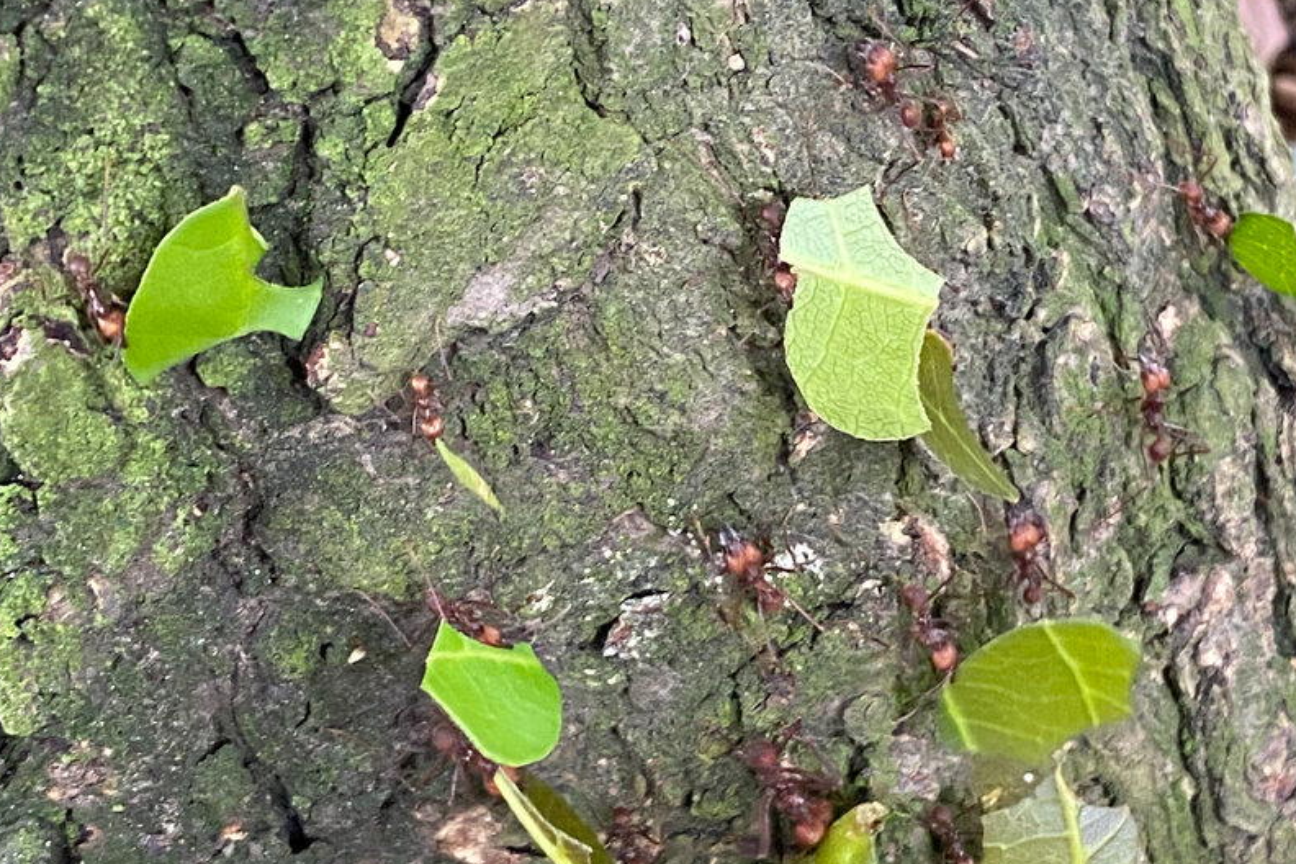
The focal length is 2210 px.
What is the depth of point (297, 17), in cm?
15.3
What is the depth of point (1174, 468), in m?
0.185
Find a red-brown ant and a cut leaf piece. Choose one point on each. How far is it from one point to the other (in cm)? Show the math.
Red-brown ant: at (787, 796), depth ≈ 17.3 cm
Cut leaf piece: at (855, 316), depth ≈ 16.1 cm
Difference across the image ≈ 3.8 cm
Depth difference = 17.3 − 16.1 = 1.2 cm
Straight-line distance = √(difference across the image² + depth difference²) = √(3.8² + 1.2²) = 4.0 cm
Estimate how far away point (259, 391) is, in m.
0.160
